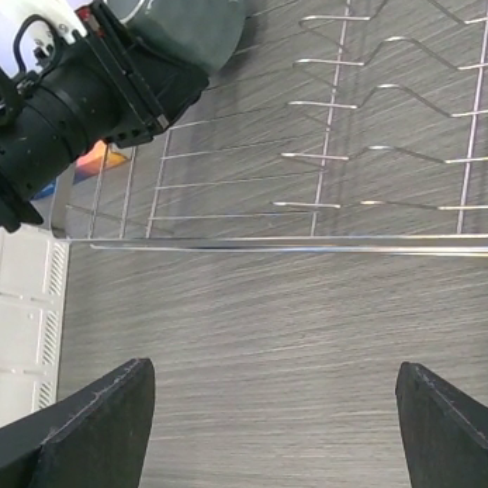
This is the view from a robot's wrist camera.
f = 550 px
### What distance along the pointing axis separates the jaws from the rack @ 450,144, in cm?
approx. 23.9 centimeters

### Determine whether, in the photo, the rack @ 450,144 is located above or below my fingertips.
above

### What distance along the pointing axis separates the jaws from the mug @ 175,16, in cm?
approx. 36.1 centimeters

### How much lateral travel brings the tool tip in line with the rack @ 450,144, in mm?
113 millimeters to the right

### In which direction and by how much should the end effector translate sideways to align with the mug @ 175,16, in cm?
8.2 centimeters to the left

